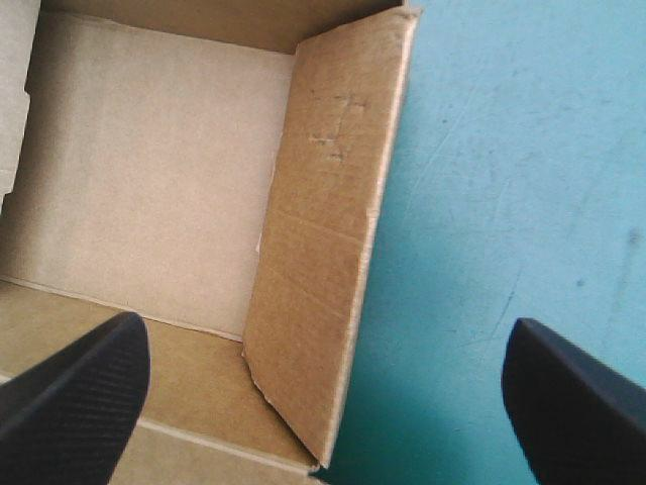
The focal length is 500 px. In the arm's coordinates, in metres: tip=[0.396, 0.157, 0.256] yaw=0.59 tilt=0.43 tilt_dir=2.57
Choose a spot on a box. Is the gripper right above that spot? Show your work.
Box: pixel (196, 189)
Where the gripper would land: (355, 311)
Offset right in the image ~ -0.108 m
Offset up in the image ~ 0.053 m
Image right, in the arm's axes = (cos(yaw), sin(yaw)) = (cos(0.59), sin(0.59)) = (0.831, 0.556)
Image up, in the arm's axes = (-sin(yaw), cos(yaw)) = (-0.556, 0.831)
Move = offset right * image right + offset up * image up = -0.108 * (0.831, 0.556) + 0.053 * (-0.556, 0.831) = (-0.119, -0.016) m
Goal = tip + move = (0.396, 0.157) + (-0.119, -0.016) = (0.277, 0.141) m
Distance to move = sqrt((-0.119)**2 + (-0.016)**2) = 0.120 m
Lined up (within 0.02 m)? 0.120 >= 0.02, so no
